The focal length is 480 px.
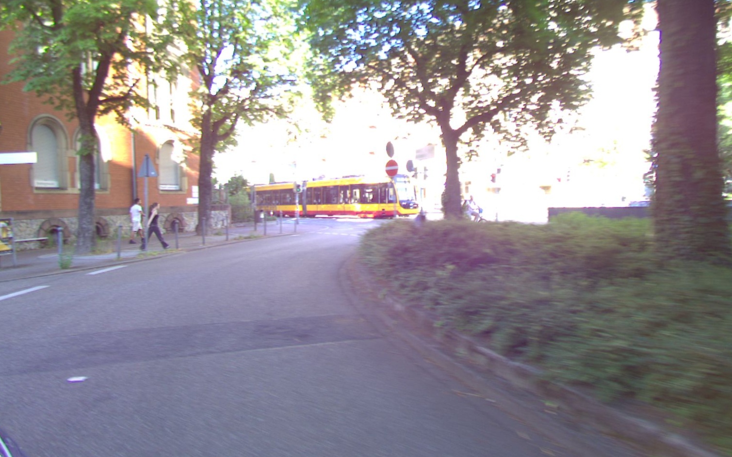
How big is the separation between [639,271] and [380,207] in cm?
3152

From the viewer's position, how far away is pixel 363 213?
38.3m

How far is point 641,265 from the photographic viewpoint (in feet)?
16.5

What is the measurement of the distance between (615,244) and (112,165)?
20880 mm

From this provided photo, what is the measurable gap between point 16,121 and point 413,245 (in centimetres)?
1632

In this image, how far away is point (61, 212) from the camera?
1858 cm

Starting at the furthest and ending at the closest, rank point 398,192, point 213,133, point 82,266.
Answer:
point 398,192 → point 213,133 → point 82,266

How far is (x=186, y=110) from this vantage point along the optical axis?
25.2m

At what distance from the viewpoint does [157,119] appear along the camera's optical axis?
928 inches

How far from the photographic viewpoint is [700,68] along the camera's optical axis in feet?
16.1

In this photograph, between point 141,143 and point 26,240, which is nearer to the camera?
point 26,240

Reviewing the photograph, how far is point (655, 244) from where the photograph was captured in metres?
6.39

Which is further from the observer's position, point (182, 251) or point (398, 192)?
point (398, 192)

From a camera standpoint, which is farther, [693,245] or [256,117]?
[256,117]

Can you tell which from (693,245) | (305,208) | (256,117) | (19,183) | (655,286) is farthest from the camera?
(305,208)

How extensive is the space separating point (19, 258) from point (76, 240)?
5.53 ft

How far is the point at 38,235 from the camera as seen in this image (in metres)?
17.6

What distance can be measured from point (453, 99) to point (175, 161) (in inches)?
682

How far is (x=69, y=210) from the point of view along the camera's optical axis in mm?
19009

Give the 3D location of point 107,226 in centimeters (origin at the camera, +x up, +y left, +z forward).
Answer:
(11, 1081, 2081)

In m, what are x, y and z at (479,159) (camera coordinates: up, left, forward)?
(2.04, -3.43, 14.47)

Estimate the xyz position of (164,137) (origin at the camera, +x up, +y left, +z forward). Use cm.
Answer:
(430, 978, 2378)

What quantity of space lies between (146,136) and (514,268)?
69.2ft
